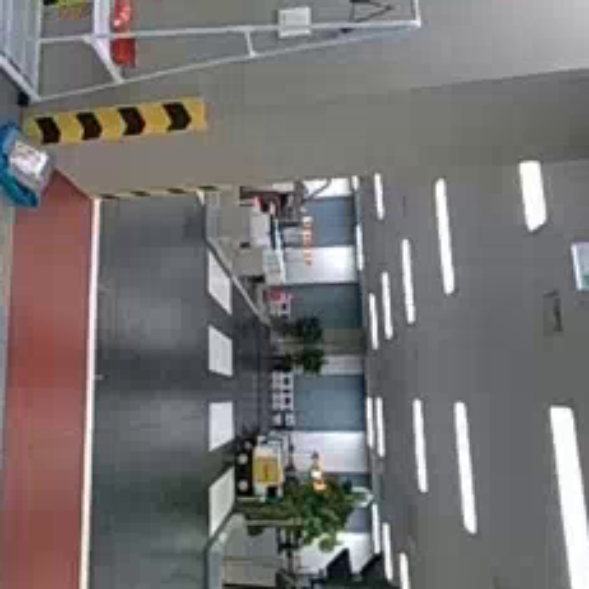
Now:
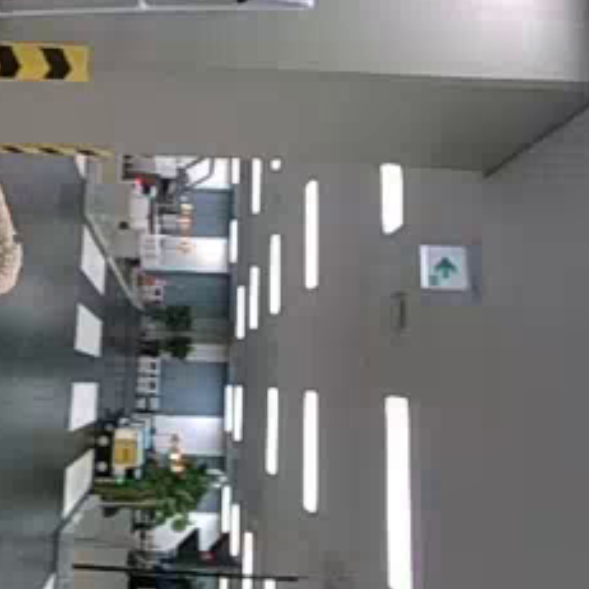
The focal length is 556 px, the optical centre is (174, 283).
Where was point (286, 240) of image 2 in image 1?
[417, 244]
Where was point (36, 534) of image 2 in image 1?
[187, 552]
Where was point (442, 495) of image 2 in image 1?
out of view
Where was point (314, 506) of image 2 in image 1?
[474, 525]
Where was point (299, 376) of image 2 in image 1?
[446, 386]
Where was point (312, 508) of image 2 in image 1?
[471, 527]
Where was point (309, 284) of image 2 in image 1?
[447, 289]
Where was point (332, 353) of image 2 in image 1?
[480, 361]
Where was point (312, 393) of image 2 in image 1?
[460, 405]
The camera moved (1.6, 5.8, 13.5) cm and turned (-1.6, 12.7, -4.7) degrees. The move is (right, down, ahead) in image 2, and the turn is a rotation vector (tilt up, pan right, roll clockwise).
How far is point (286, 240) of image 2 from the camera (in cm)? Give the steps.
Match in image 1: (417, 244)
Lens distortion: small
With the camera's turn undone = (417, 244) rotated by (1.6, -12.7, 4.7) degrees = (284, 245)
Parallax in y = 245 - 240 = 5 px, too small to triangulate
Depth by eye ≈ 786.6 cm
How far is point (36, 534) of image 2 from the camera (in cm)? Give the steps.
Match in image 1: (187, 552)
Lens distortion: small
With the camera's turn undone = (187, 552) rotated by (1.6, -12.7, 4.7) degrees = (41, 534)
Parallax in x = 41 - 36 = 5 px, too small to triangulate
Depth by eye ≈ 491.4 cm
